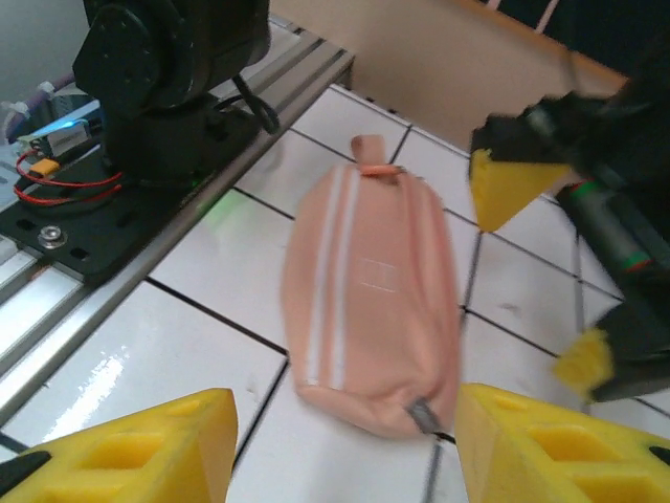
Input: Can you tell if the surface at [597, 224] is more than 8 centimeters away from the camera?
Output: Yes.
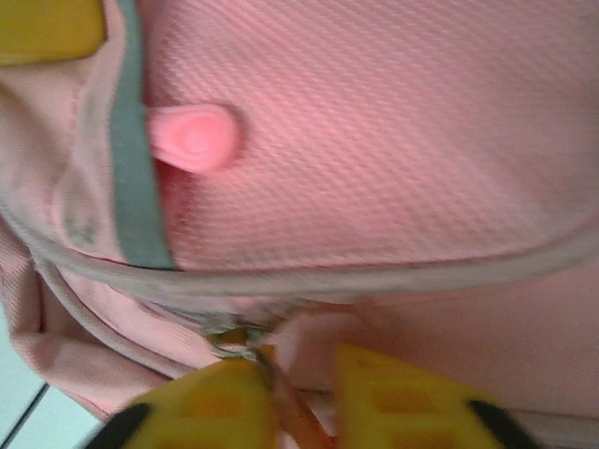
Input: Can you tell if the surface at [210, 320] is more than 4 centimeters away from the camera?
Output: Yes.
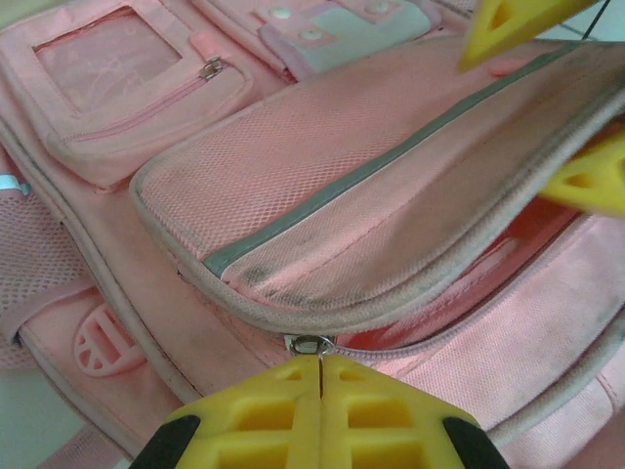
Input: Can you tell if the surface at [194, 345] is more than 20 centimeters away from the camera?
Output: No.
